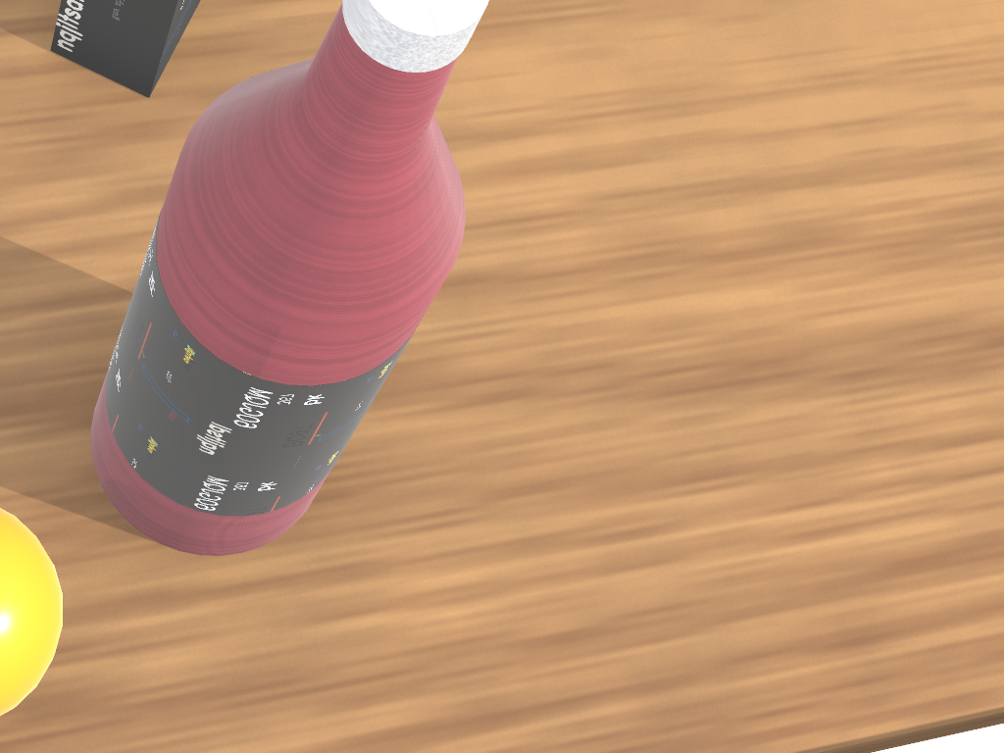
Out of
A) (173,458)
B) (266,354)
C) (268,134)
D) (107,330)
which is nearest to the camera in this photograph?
(268,134)

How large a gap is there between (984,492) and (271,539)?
25.3 centimetres

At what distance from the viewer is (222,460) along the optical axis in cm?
74.9

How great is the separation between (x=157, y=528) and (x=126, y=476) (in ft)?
0.082

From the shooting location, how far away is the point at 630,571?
86.3 centimetres

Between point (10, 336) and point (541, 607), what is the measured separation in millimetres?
192

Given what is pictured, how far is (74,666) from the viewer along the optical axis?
804 millimetres

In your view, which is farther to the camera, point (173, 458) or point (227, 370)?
point (173, 458)

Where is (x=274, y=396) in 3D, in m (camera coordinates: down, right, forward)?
(0.005, -0.061, 0.701)

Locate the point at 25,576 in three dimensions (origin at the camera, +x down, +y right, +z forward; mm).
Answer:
(57, -136, 750)

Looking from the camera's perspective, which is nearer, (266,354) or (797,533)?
(266,354)

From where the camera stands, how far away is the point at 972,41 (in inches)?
38.49

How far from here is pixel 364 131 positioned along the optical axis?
1.995 feet

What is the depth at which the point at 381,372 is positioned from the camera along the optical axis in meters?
0.713

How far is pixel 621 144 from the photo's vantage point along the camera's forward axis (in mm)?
922

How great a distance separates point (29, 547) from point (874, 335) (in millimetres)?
319

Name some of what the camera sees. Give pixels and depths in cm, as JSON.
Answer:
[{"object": "bottle", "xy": [284, 279], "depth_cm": 64.9}]

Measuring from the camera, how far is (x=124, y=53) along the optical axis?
861 mm
